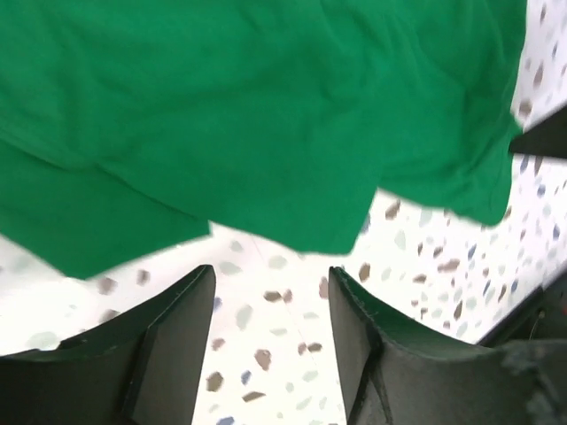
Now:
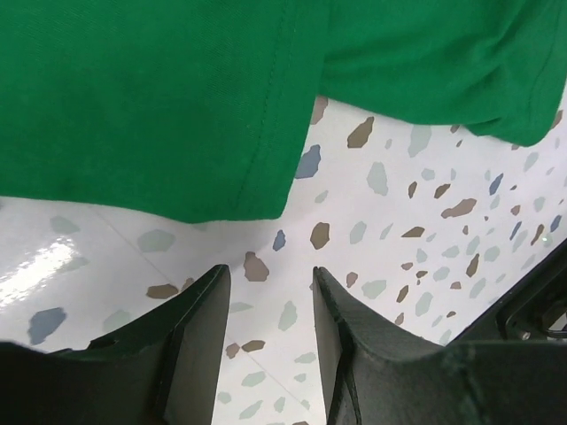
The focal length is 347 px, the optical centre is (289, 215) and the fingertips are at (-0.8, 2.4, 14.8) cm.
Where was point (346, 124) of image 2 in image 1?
[386, 205]
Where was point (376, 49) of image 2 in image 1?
[406, 166]
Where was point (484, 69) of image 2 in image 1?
[463, 181]
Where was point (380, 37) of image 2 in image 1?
[409, 161]
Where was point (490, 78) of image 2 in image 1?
[466, 186]
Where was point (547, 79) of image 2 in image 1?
[499, 188]
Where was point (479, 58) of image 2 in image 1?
[460, 176]
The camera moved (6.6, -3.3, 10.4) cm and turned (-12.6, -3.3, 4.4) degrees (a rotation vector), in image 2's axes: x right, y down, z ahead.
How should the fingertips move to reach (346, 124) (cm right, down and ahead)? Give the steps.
Match in image 1: (386, 205)
Lens distortion: small
Corrected for the turn = (386, 205) rotated by (12.6, 3.3, -4.4) degrees = (408, 117)
Parallax in x = 408 - 346 = 62 px
Pixels from centre = 408 - 289 = 119 px
Depth = (focal length × move right - pixels from centre × move ahead) / parallax = (347 × 6.6 - 119 × 10.4) / 62 = (2290.2 - 1237.6) / 62 = 1052.6 / 62 = 17.0 cm
Right of the camera = (x - centre x) × depth / focal length = (346 - 289) × 17.0 / 347 = 2.8 cm
Down from the camera = (y - centre y) × depth / focal length = (124 - 215) × 17.0 / 347 = -4.5 cm
Offset = (right, down, depth) - fingertips = (2.8, -4.5, 17.0) - (-0.8, 2.4, 14.8) = (3.6, -6.9, 2.2) cm
Between the fingers? no
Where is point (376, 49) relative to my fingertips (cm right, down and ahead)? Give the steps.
Match in image 1: (406, 166)
Lens distortion: small
Corrected for the turn = (406, 166) rotated by (12.6, 3.3, -4.4) degrees = (429, 72)
Parallax in x = 429 - 376 = 53 px
Pixels from centre = 429 - 289 = 140 px
Depth = (focal length × move right - pixels from centre × move ahead) / parallax = (347 × 6.6 - 140 × 10.4) / 53 = (2290.2 - 1456) / 53 = 834.2 / 53 = 15.7 cm
Right of the camera = (x - centre x) × depth / focal length = (376 - 289) × 15.7 / 347 = 3.9 cm
Down from the camera = (y - centre y) × depth / focal length = (49 - 215) × 15.7 / 347 = -7.5 cm
Offset = (right, down, depth) - fingertips = (3.9, -7.5, 15.7) - (-0.8, 2.4, 14.8) = (4.7, -9.9, 0.9) cm
Between the fingers? no
